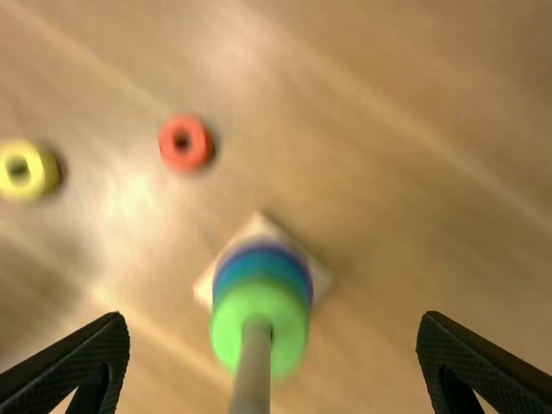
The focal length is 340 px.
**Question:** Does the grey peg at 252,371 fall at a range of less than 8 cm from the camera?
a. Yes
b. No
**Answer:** b

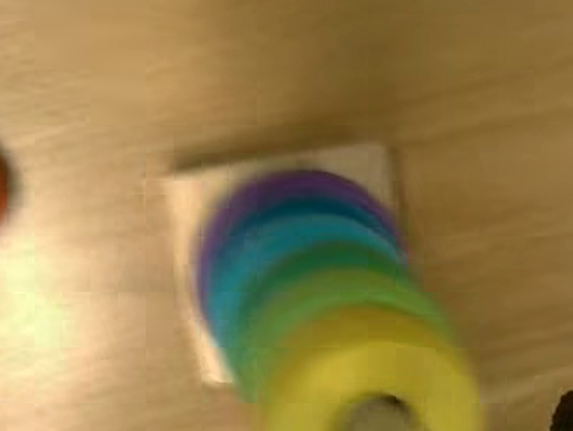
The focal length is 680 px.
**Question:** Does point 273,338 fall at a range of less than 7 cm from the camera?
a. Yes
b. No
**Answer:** b

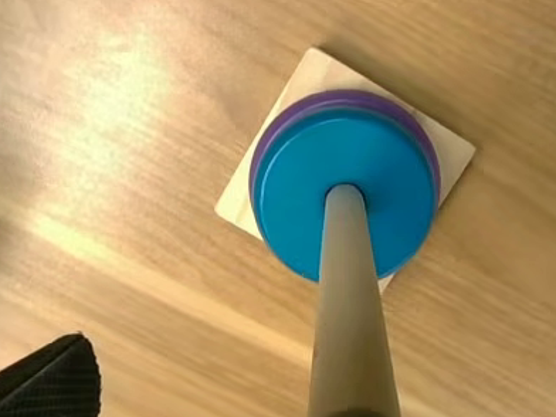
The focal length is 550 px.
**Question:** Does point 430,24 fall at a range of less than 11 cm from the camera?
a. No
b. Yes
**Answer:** a

